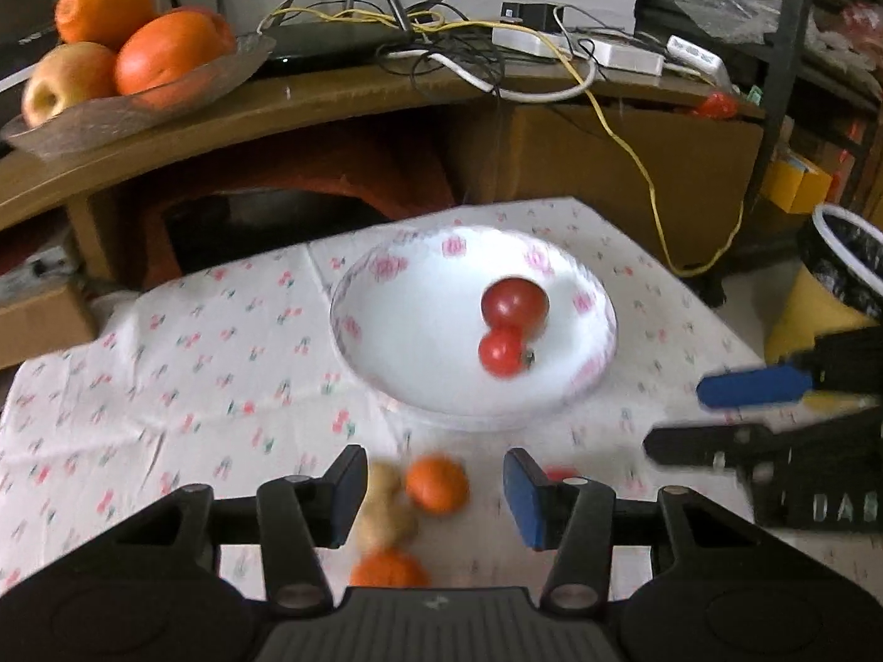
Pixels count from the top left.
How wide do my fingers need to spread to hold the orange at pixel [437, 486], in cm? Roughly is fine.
3 cm or so.
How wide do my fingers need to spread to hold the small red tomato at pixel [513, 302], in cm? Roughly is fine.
4 cm or so.
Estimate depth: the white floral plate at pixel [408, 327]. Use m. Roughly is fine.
It's 0.32 m away.
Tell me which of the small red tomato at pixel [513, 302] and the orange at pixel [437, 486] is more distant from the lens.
The small red tomato, by depth.
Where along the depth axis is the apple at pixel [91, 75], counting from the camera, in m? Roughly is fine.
Its depth is about 0.22 m.
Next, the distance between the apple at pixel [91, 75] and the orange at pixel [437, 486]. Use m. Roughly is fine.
Estimated: 0.36 m.
